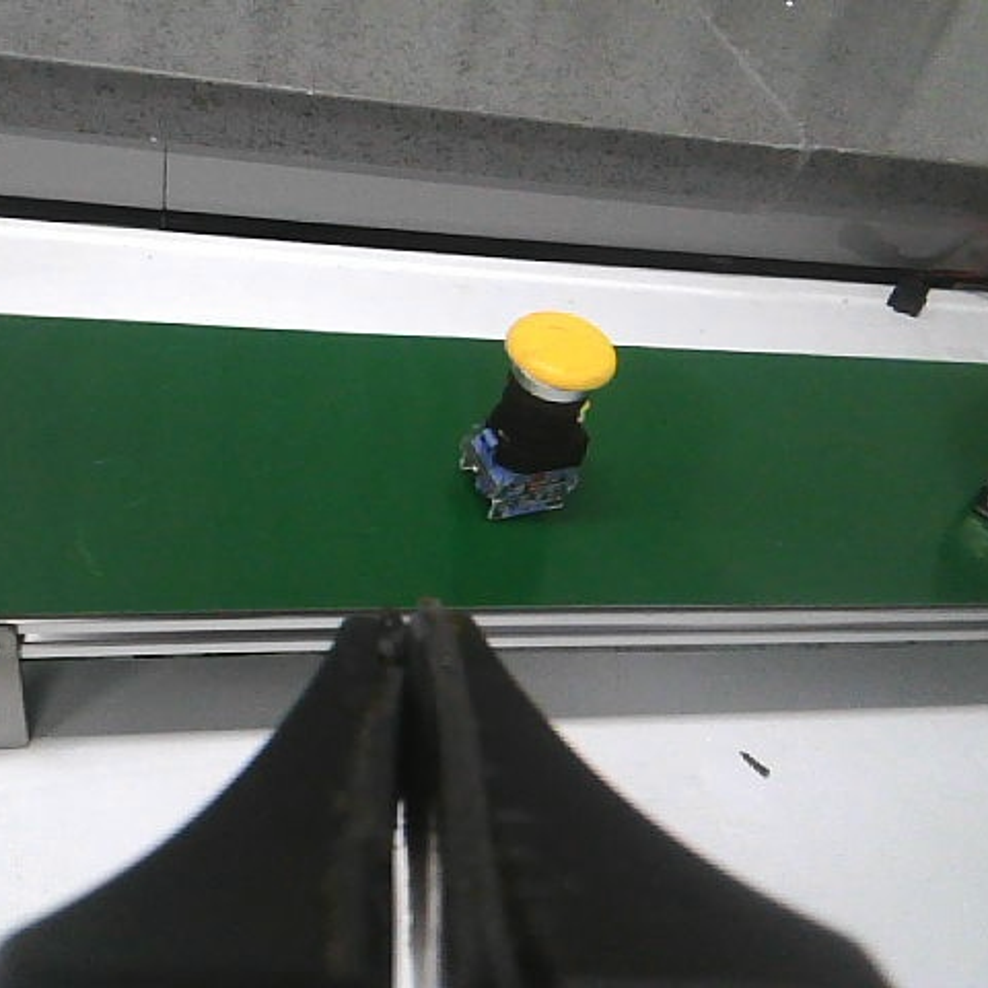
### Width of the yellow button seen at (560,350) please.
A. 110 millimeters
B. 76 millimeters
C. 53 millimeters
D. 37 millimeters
D

